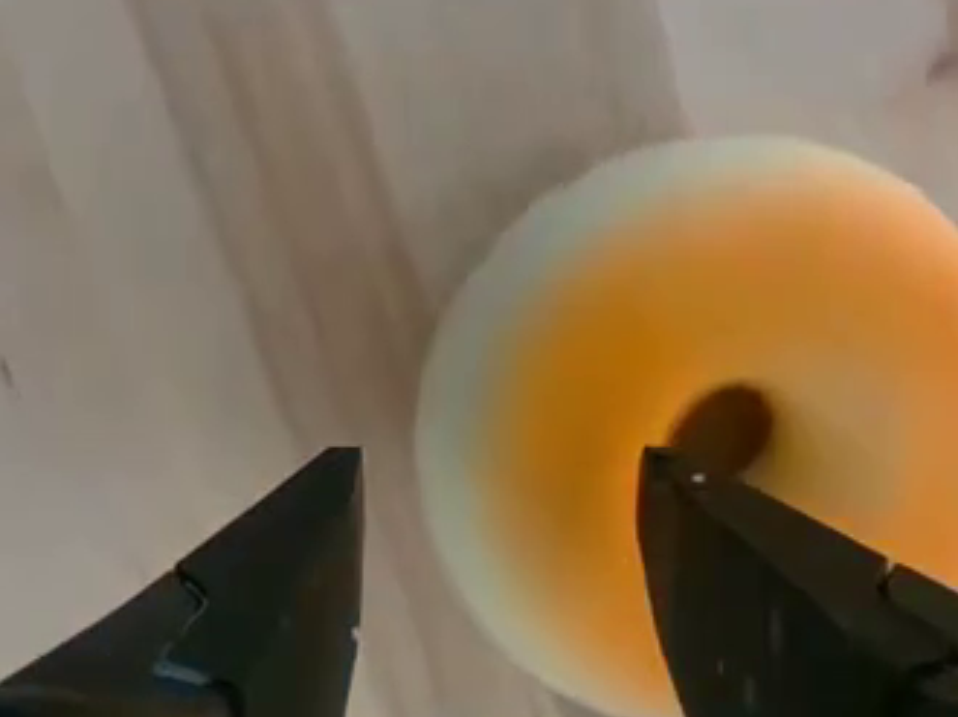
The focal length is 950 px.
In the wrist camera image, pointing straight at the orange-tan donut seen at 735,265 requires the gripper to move up.
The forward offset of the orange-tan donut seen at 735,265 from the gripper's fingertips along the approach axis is 1.7 cm.
